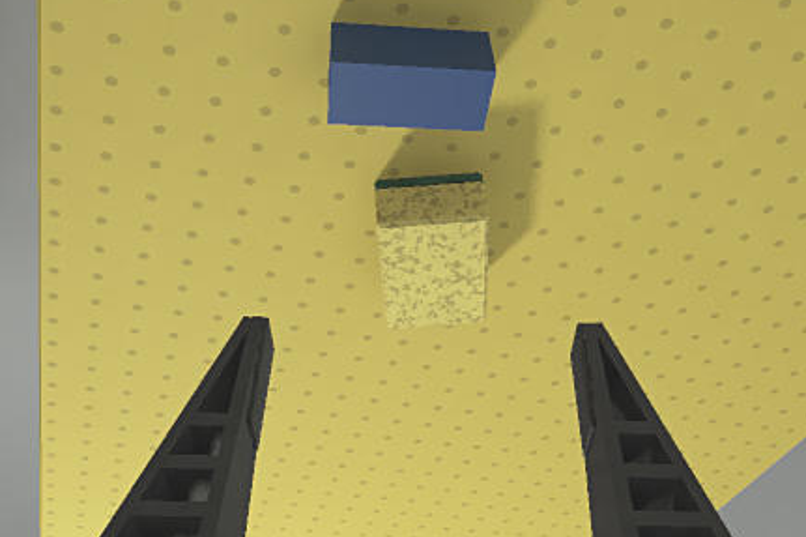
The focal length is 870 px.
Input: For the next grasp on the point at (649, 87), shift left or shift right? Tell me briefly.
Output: Right for the point at (649, 87).
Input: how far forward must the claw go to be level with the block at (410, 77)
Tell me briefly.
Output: Still 8.6 inches.
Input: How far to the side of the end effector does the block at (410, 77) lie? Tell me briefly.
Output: Probably 0.3 inches to the left.
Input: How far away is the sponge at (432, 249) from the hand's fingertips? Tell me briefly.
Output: Estimated at 11.9 inches.
